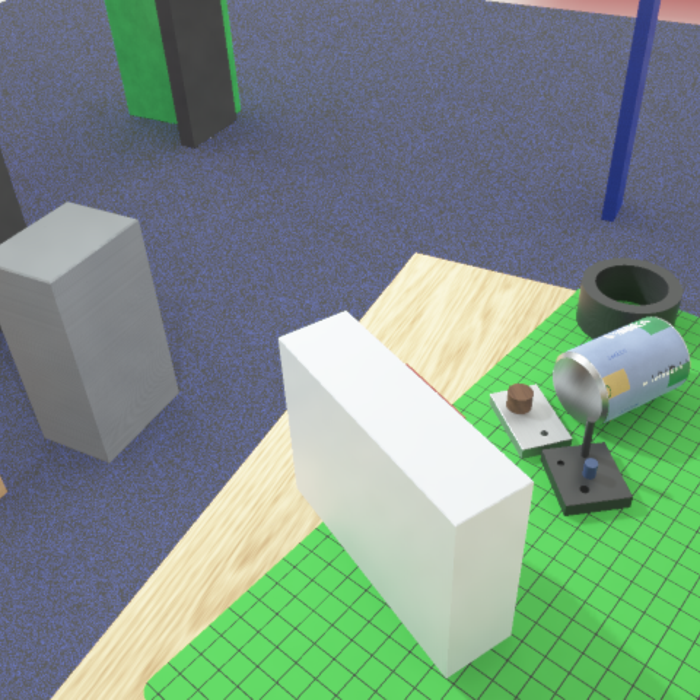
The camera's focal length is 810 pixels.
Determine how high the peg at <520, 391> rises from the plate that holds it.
1.8 cm

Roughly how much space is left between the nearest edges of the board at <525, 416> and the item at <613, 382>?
1.1 cm

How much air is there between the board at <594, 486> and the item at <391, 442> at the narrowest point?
11.0 cm

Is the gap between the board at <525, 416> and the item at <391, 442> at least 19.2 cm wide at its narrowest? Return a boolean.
false

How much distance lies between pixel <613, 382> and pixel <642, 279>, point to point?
22.1 cm

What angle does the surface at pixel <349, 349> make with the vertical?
90°

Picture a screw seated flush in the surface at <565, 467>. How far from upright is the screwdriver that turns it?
4°

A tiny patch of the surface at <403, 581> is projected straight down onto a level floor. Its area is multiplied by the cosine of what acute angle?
90°

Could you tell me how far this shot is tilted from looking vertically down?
51°

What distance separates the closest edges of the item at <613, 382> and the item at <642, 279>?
1.9 cm

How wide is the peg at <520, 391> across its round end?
2.4 cm

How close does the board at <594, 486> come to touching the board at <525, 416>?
0.6 cm

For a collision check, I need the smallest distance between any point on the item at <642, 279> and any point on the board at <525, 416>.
11.2 cm

